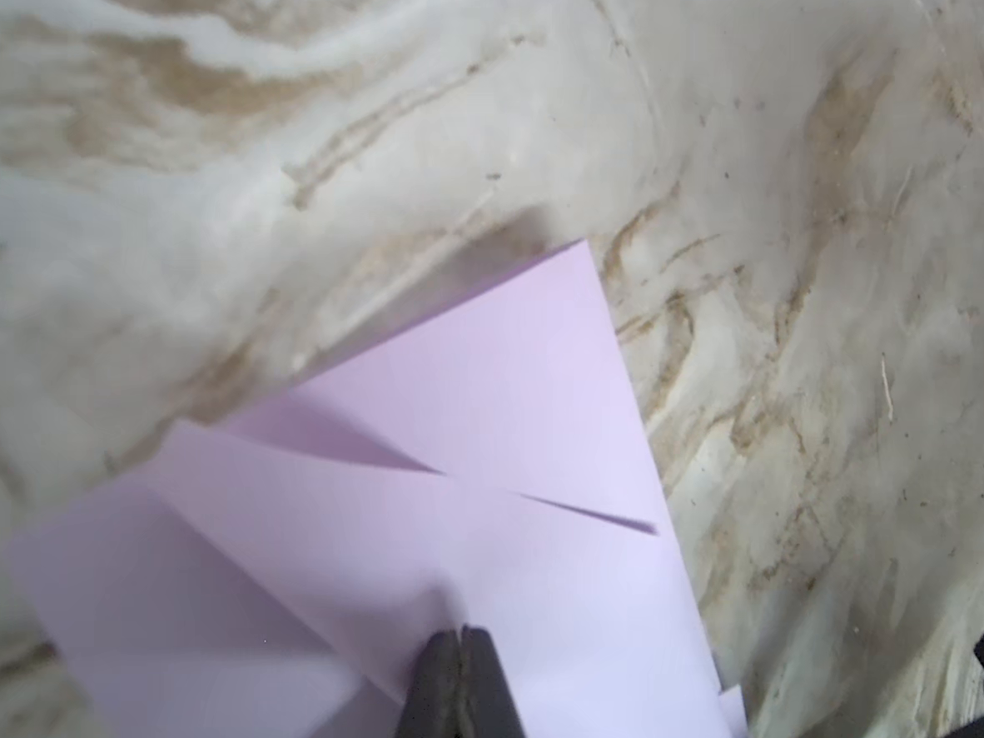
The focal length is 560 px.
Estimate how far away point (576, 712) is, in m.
0.110
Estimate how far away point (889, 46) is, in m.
0.165
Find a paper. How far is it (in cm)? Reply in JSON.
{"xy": [436, 489], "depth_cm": 9.4}
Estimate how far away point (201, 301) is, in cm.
7.9
